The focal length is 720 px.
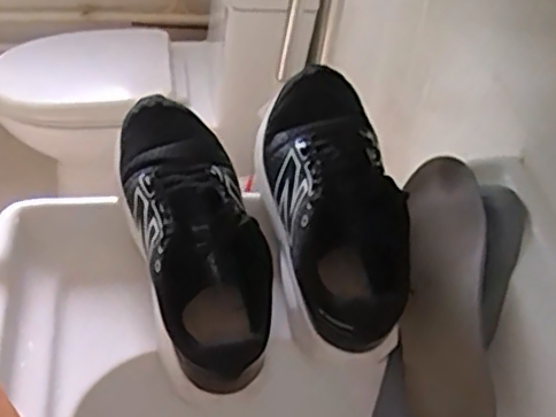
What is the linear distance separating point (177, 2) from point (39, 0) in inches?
16.75

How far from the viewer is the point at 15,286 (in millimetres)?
605

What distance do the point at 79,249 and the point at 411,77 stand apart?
0.86 meters

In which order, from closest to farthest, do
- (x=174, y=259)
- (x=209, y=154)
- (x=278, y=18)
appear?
(x=174, y=259)
(x=209, y=154)
(x=278, y=18)

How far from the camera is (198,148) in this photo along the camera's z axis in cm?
62.2

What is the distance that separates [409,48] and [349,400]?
0.87m

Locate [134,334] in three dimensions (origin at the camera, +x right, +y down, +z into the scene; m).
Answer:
(-0.122, 0.108, 0.596)

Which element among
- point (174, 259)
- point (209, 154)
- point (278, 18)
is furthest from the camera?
point (278, 18)

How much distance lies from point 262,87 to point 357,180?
789mm

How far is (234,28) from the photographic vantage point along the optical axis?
4.631 feet

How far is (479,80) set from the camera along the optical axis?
125.6 cm

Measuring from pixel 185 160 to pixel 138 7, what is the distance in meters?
1.70

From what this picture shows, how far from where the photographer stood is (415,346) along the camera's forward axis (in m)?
0.59

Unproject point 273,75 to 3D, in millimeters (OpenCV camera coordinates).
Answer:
(-10, -240, 1317)

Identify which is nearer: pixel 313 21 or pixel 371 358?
pixel 371 358

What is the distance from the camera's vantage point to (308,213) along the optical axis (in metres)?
0.57

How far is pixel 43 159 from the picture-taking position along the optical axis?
164.4cm

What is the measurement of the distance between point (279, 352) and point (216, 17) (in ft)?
4.81

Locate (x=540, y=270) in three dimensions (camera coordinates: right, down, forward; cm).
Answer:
(21.5, 5.2, 62.1)

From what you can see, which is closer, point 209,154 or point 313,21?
point 209,154

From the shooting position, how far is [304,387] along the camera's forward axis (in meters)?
0.60

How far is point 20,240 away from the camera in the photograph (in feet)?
2.04
